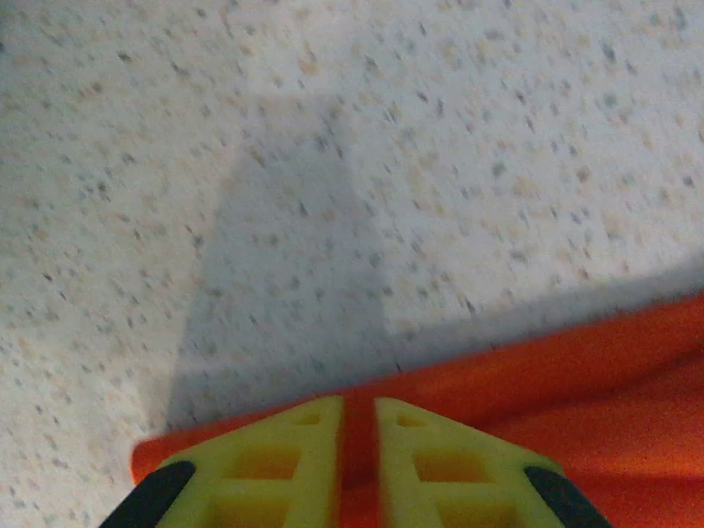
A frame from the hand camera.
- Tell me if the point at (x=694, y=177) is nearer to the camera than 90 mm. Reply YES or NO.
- NO
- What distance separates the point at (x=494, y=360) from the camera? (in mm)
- around 114 mm
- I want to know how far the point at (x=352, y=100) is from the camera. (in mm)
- around 129 mm
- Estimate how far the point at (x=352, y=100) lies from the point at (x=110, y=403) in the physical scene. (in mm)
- around 119 mm
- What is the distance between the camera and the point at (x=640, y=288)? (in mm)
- around 118 mm
